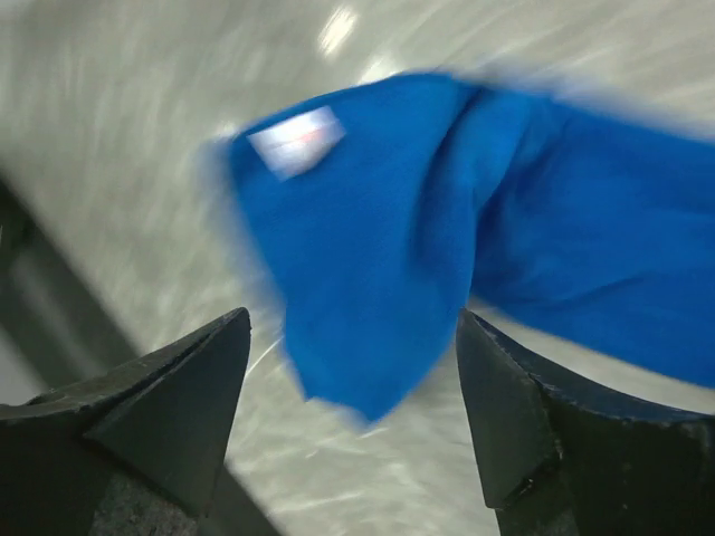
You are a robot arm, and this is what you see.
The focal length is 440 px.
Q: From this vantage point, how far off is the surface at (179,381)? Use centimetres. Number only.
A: 9.5
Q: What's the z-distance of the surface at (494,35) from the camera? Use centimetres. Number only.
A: 34.3
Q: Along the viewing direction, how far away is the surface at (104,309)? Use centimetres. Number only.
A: 43.1
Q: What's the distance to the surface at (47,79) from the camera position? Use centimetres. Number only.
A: 43.0
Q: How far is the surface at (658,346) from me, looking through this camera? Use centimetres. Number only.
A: 33.1
